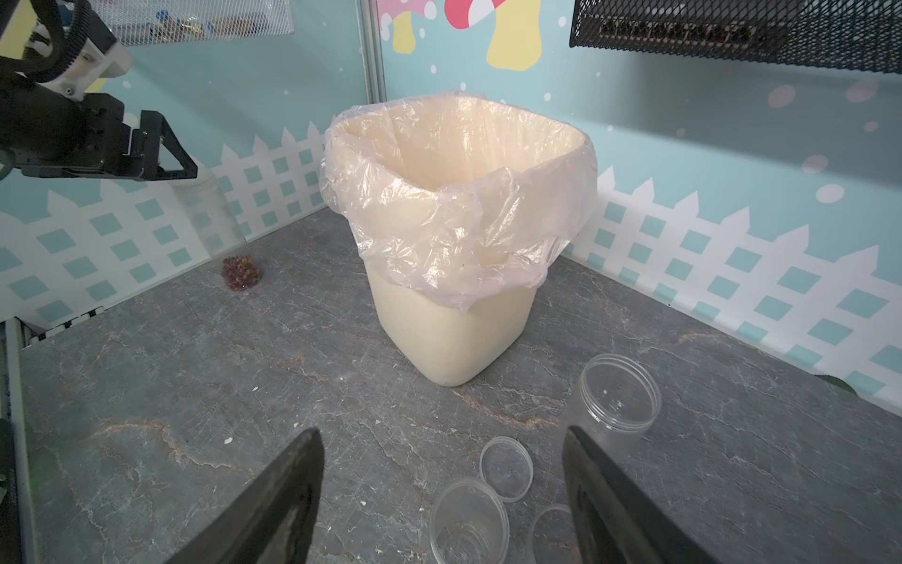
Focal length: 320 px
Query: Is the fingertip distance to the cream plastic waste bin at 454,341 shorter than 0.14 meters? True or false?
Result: false
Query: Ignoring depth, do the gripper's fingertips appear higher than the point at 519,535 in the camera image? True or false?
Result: true
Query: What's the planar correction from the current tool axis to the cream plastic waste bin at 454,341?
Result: right: 0.009 meters, down: 0.120 meters
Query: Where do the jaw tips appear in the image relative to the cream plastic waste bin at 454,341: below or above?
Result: below
